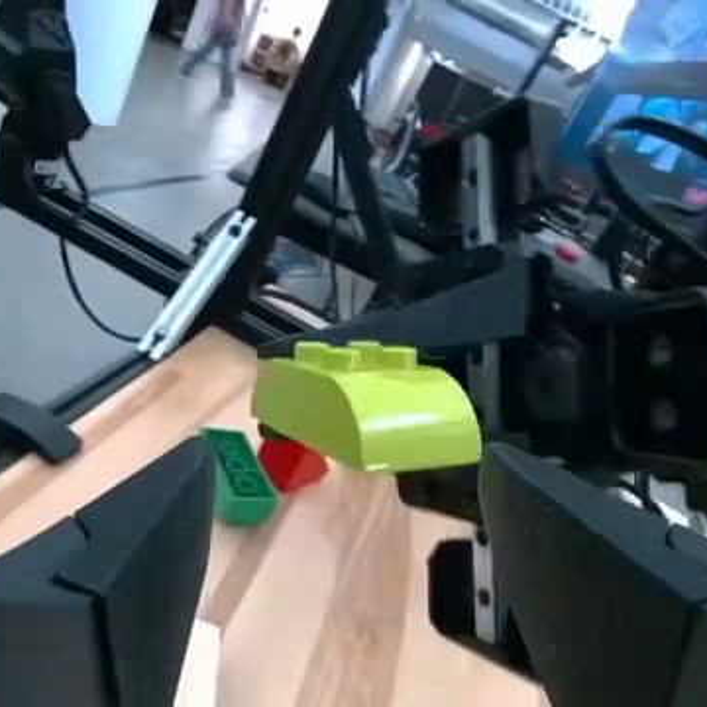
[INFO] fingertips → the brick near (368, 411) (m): 0.028
